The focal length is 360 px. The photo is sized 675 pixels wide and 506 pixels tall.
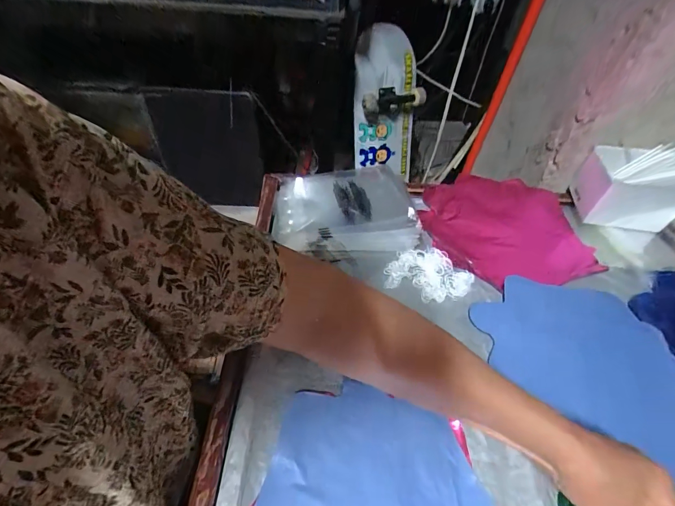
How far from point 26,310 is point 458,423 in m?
0.36

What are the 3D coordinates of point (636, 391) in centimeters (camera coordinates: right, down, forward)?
(34.2, 15.8, 40.8)

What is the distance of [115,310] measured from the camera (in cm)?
19.7

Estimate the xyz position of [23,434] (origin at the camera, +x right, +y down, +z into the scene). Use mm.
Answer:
(-156, 90, 177)

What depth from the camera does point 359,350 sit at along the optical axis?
296 mm

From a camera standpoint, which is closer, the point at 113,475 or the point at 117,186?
the point at 117,186

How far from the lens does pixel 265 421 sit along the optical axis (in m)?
0.35

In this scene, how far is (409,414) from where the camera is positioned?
362 mm

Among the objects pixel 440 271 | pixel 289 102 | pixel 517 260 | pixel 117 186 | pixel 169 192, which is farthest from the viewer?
pixel 289 102

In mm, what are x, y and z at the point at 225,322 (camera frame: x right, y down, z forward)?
(-79, 48, 250)

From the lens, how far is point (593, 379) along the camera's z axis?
416 millimetres

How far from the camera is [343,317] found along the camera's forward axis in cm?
28.8

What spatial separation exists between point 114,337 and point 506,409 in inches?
11.29

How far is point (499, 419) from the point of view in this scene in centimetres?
28.8

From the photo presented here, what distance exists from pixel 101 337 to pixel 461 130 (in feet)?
5.69

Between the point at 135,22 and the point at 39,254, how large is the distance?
38.98 inches

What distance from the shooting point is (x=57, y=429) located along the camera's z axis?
0.19 m

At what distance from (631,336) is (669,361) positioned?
1.78 inches

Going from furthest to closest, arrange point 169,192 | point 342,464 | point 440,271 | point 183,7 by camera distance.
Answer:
point 183,7 > point 440,271 > point 342,464 > point 169,192

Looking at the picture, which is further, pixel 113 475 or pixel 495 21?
pixel 495 21

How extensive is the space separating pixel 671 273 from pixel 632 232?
8.6 cm

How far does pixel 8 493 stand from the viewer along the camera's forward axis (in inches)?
7.02

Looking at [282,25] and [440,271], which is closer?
[440,271]
